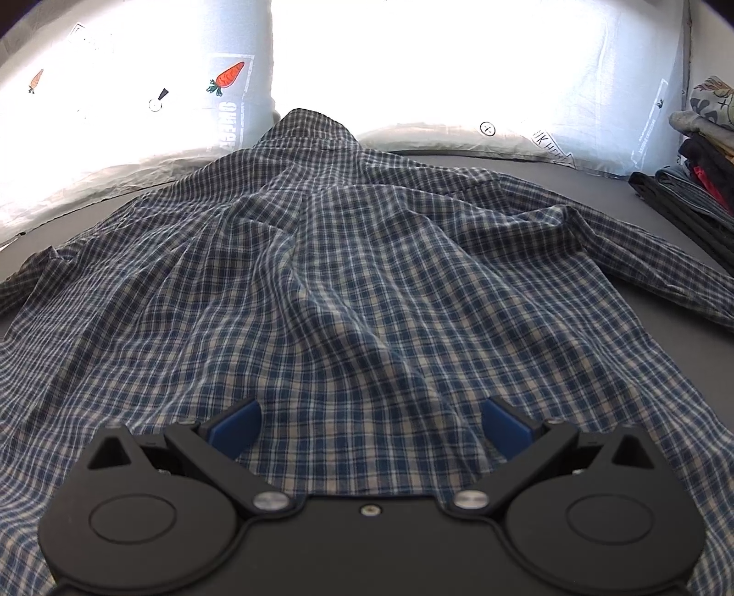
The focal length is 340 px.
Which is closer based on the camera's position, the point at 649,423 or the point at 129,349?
the point at 649,423

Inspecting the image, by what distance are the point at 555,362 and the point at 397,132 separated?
0.48m

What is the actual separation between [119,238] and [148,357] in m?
0.21

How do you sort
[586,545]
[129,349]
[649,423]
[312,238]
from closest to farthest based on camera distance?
1. [586,545]
2. [649,423]
3. [129,349]
4. [312,238]

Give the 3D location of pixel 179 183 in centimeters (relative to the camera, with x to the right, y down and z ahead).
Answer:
(-26.6, -18.2, 38.7)

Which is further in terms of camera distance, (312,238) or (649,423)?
(312,238)

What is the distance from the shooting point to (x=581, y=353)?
15.4cm

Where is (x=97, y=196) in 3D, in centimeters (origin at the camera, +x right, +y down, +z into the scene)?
(-54.2, -23.6, 47.7)

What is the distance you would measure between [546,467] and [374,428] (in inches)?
3.43

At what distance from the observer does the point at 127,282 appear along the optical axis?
0.21 m

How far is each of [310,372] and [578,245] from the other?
0.22 meters

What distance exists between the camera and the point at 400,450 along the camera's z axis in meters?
0.14

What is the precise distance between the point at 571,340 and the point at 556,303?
0.182ft

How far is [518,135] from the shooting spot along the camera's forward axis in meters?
0.53

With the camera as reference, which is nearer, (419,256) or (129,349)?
(129,349)

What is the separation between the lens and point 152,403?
15.2cm

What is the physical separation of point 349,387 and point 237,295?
10.6 cm

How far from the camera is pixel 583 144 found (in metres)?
0.51

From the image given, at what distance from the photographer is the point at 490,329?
18.6 cm

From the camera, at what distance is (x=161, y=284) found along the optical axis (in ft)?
0.69

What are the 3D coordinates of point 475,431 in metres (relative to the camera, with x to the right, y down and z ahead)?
(0.045, 0.051, 0.141)

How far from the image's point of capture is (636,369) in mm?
158

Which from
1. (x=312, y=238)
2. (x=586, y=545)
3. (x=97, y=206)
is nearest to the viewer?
(x=586, y=545)
